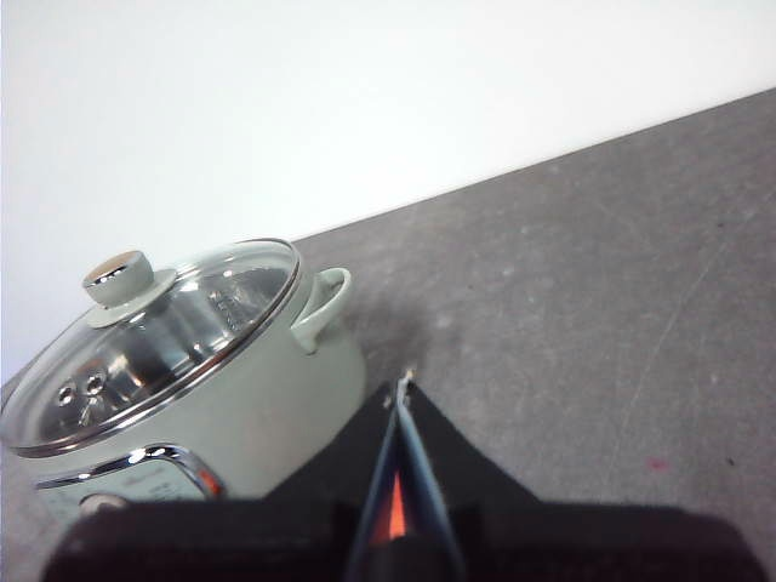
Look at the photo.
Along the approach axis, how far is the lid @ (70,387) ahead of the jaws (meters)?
Estimated 0.225 m.
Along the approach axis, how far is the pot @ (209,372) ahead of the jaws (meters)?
Estimated 0.169 m.
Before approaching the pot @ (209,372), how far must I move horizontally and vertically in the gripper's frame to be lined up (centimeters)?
The in-plane displacement from the gripper axis to the pot @ (209,372) amounts to 11.1 cm to the left and 9.1 cm down.
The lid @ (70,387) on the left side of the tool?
Yep.
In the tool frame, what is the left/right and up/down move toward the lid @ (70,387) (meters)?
The gripper should go 0.232 m to the left and 0.135 m down.
